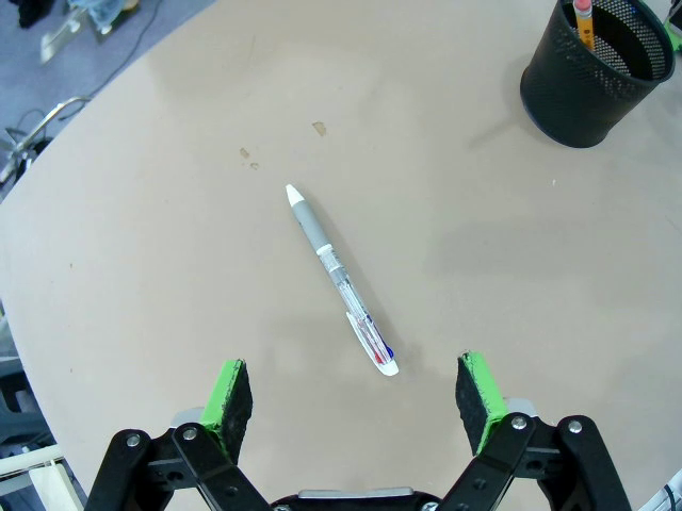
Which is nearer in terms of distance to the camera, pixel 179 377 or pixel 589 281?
pixel 589 281

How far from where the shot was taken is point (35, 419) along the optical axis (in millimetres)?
907

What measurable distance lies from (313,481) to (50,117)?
5.034 ft

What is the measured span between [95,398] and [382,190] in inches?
11.33

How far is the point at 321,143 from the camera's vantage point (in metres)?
0.263

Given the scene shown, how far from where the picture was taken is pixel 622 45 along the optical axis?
0.178m

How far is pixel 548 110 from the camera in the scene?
0.220 metres

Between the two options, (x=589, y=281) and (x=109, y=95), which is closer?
(x=589, y=281)

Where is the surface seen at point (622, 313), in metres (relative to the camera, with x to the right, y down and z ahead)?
(0.199, 0.037, 0.220)

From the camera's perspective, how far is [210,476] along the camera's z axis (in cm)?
7.8

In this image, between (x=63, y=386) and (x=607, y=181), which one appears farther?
(x=63, y=386)

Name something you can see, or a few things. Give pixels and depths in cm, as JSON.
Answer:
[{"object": "white pen", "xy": [342, 279], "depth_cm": 24.2}]

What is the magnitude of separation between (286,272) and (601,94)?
0.744ft

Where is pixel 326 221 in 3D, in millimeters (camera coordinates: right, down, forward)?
(-9, -26, 256)

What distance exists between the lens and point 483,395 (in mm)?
113

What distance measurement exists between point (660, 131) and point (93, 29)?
2.202m

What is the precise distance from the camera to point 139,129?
0.945 ft

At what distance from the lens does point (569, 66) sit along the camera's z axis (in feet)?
0.558
